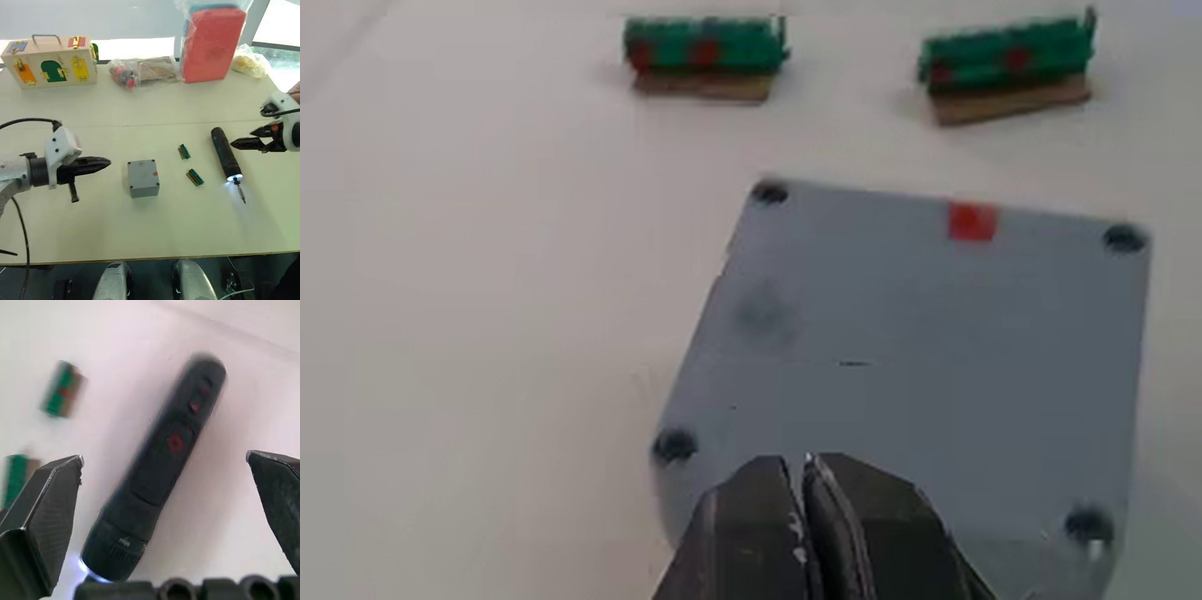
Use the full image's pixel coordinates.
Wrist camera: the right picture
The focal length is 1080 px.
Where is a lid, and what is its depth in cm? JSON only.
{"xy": [939, 339], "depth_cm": 18.0}
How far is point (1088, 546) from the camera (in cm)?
15.4
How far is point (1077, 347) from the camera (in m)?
0.176
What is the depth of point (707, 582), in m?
0.073
